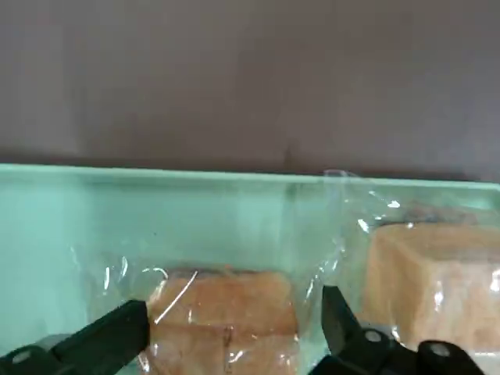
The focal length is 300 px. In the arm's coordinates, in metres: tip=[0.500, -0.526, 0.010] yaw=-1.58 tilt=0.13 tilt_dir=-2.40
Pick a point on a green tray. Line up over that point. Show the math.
Green tray: at (62, 226)
Spot straight below the gripper: (235, 290)
Gap right in the picture ≈ -0.087 m
Gap up in the picture ≈ 0.033 m
Picture right, in the arm's axes = (cos(yaw), sin(yaw)) = (cos(-1.58), sin(-1.58)) = (-0.009, -1.000)
Picture up, in the arm's axes = (-sin(yaw), cos(yaw)) = (1.000, -0.009)
Move = gap right * picture right + gap up * picture up = -0.087 * (-0.009, -1.000) + 0.033 * (1.000, -0.009) = (0.034, 0.087) m
Target = tip + move = (0.500, -0.526) + (0.034, 0.087) = (0.534, -0.439) m
Distance to move = sqrt(0.034^2 + 0.087^2) = 0.093 m
Already lined up (within 0.02 m)? 0.093 >= 0.02, so no
